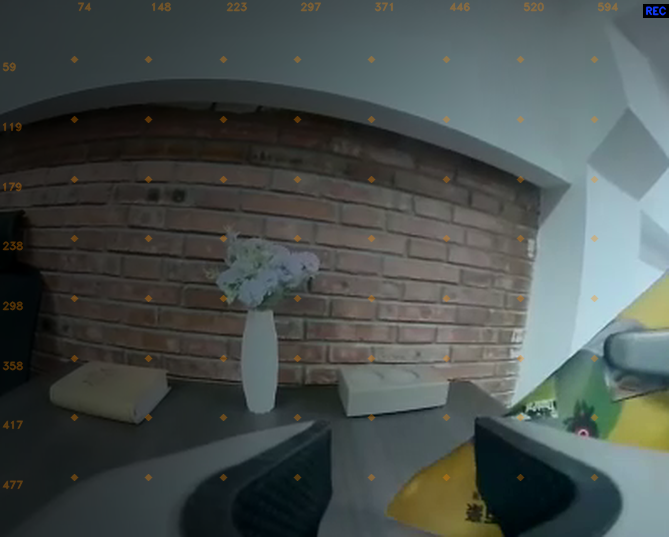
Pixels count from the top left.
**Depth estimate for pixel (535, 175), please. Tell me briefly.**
Pixel (535, 175) sits about 58.7 cm away.

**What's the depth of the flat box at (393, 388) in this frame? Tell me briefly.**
Its depth is about 48.8 cm.

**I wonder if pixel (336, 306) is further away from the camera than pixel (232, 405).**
yes

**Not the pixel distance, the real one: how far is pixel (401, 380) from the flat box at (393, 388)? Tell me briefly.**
I'd say 5.3 cm.

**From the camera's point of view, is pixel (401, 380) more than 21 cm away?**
yes

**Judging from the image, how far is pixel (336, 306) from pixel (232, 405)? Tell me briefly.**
approx 33.2 cm

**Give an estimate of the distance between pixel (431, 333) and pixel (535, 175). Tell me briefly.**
Estimated: 57.8 cm.

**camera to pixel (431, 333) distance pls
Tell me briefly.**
About 65.8 cm.

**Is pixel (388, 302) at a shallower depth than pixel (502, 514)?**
no

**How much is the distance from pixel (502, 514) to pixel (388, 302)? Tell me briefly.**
Somewhere around 60.8 cm.

